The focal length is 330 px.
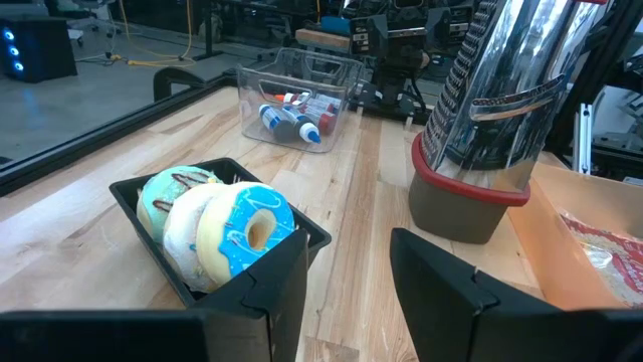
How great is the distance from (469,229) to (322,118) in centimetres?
25.7

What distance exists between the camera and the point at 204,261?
0.212 m

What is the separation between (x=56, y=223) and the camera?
0.293m

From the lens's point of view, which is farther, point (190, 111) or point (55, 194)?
point (190, 111)

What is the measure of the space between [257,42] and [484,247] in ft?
17.486

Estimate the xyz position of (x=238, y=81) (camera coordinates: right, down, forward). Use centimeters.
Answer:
(-12.5, -15.0, 47.7)

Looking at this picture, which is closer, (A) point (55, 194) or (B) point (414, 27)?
(A) point (55, 194)

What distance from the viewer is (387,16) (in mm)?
531

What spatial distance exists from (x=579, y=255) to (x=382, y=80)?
508 mm

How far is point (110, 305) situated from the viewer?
23.4 cm

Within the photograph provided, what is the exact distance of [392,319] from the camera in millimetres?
262

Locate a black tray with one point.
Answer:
(318, 238)

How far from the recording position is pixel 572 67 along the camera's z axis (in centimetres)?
28.7

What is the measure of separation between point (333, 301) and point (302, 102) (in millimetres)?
306

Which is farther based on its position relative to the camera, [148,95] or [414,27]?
[148,95]

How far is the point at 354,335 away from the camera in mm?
244

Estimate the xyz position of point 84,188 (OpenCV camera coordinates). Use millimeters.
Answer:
(-255, 5, 344)

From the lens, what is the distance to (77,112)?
247.5 centimetres

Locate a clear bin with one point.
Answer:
[296, 101]
